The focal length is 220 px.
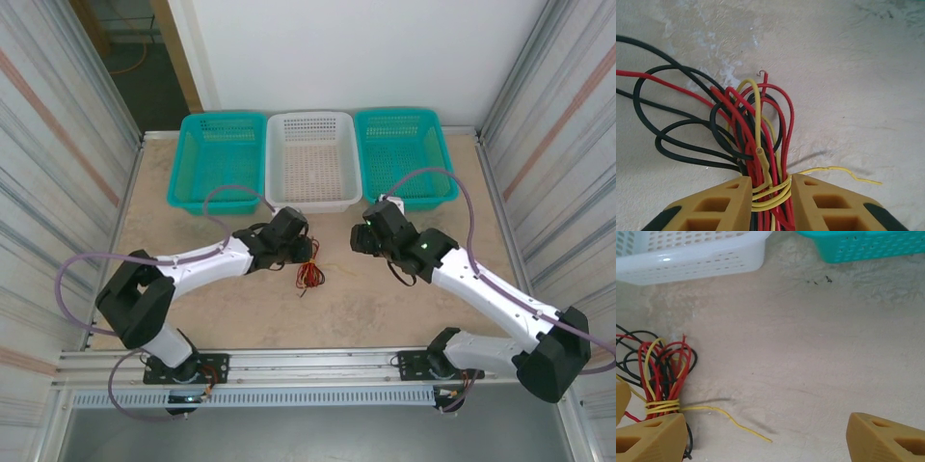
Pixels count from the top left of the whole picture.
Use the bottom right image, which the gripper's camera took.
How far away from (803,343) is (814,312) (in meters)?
0.04

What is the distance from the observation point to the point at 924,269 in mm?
258

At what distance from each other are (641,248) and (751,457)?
0.34 metres

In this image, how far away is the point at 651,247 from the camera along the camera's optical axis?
1.088 ft

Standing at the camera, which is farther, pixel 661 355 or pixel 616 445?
pixel 661 355

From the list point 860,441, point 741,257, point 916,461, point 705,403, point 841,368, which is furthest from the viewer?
point 705,403

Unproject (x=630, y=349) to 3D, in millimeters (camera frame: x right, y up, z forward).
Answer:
(-198, -4, 307)

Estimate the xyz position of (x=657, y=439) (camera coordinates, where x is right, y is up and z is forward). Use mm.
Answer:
(-37, -30, 71)

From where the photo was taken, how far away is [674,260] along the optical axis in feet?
0.65

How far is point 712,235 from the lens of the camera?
0.32 metres

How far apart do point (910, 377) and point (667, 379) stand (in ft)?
0.90

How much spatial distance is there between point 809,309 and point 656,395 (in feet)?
0.67

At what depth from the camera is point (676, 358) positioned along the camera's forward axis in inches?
11.38

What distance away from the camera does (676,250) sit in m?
0.20

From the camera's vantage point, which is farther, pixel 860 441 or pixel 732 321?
pixel 732 321

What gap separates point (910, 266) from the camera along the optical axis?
10.30 inches

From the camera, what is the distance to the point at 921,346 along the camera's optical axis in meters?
0.24

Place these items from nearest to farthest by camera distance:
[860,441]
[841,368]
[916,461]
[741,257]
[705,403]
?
1. [916,461]
2. [860,441]
3. [741,257]
4. [841,368]
5. [705,403]

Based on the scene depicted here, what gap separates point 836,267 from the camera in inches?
10.95

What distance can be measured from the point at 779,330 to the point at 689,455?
18.1 centimetres

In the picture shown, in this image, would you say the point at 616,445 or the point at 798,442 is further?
the point at 798,442

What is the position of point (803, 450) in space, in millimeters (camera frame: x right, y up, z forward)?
(36, -112, 243)
